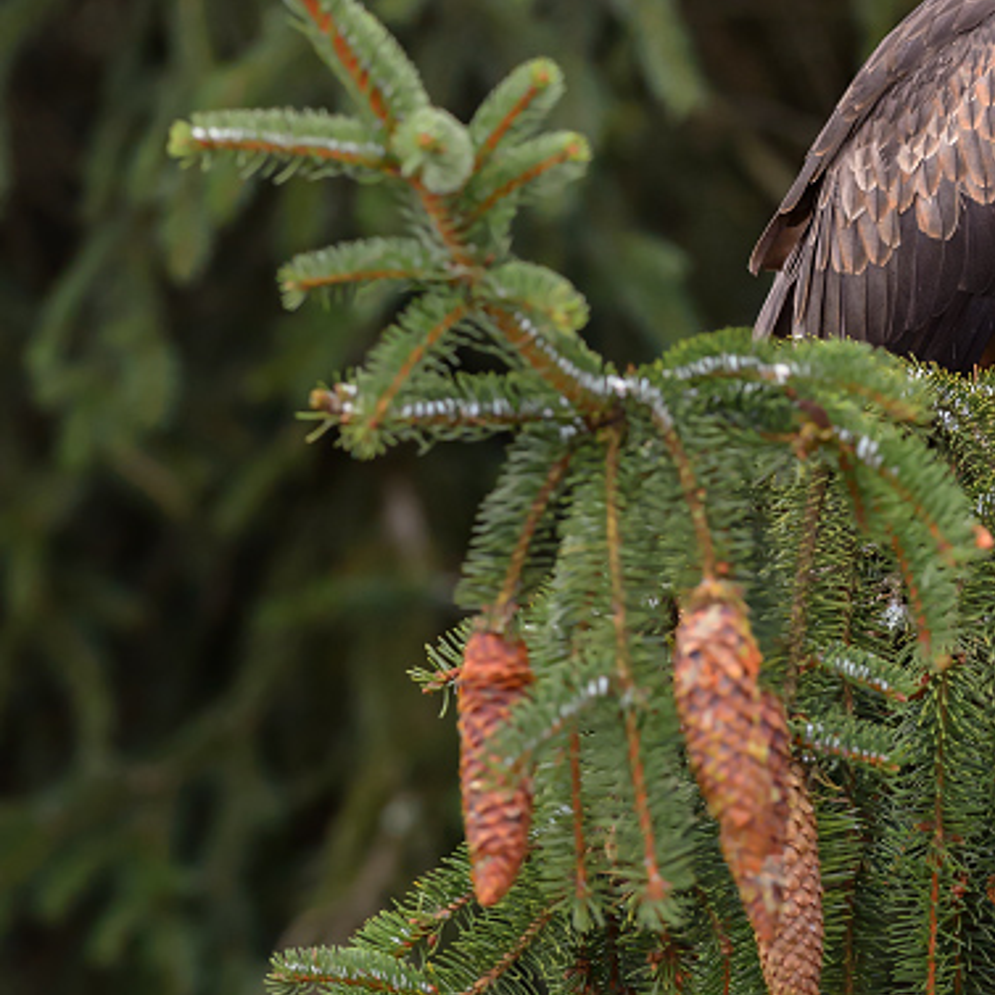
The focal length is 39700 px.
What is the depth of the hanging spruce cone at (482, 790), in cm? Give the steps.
Opposite edges: (491, 627), (489, 906)
True size ~ 11.1 cm
Size in the image = sqrt((491 - 489)**2 + (906 - 627)**2) = 279 px
Depth = focal length * true size / size in the image = 39700 * 11.1 / 279 = 1579.5 cm
